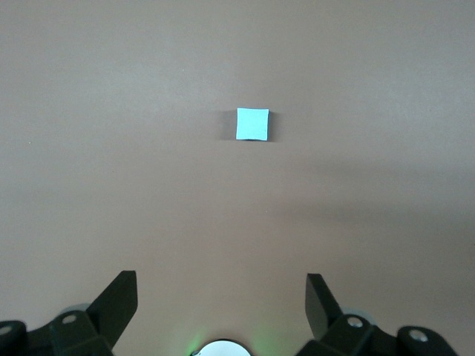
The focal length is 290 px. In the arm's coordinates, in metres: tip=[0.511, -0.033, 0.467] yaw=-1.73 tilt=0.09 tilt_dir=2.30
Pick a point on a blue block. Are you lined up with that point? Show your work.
Blue block: pixel (253, 124)
Spot straight below the gripper: (247, 175)
Gap right in the picture ≈ 0.014 m
Gap up in the picture ≈ 0.106 m
Picture right, in the arm's axes = (cos(yaw), sin(yaw)) = (cos(-1.73), sin(-1.73)) = (-0.159, -0.987)
Picture up, in the arm's axes = (-sin(yaw), cos(yaw)) = (0.987, -0.159)
Move = gap right × picture right + gap up × picture up = 0.014 × (-0.159, -0.987) + 0.106 × (0.987, -0.159) = (0.102, -0.031) m
New position = tip + move = (0.511, -0.033) + (0.102, -0.031) = (0.613, -0.064) m
Distance to move = √(0.102² + (-0.031)²) = 0.107 m
Lined up (within 0.02 m)? 0.107 ≥ 0.02, so no
